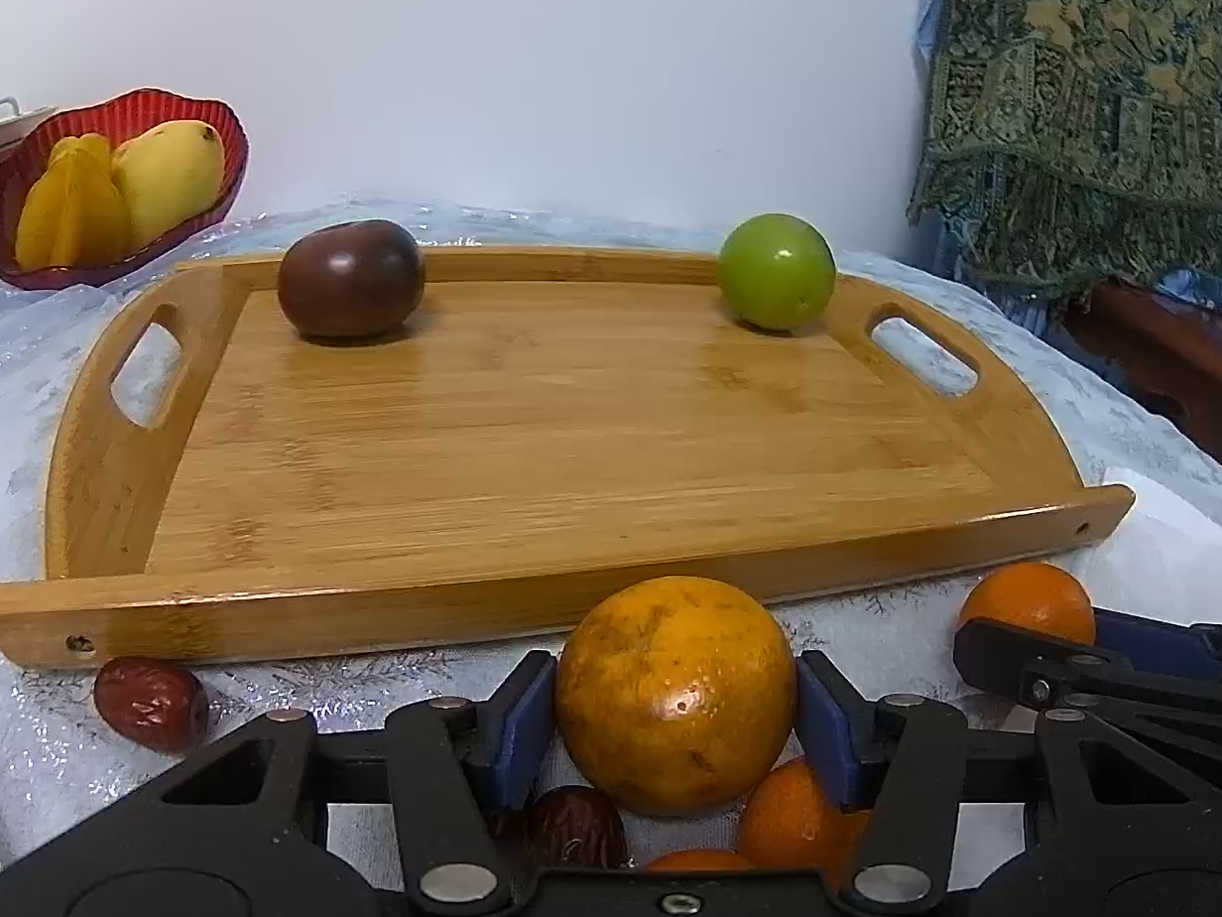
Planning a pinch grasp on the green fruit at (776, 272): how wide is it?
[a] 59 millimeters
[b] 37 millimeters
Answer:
a
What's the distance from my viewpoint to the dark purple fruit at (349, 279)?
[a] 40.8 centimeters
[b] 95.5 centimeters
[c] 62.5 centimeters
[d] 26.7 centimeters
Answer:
d
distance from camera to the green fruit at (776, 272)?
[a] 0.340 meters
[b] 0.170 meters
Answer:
a
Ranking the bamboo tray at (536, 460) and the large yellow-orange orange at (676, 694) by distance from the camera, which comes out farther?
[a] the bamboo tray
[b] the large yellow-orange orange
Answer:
a
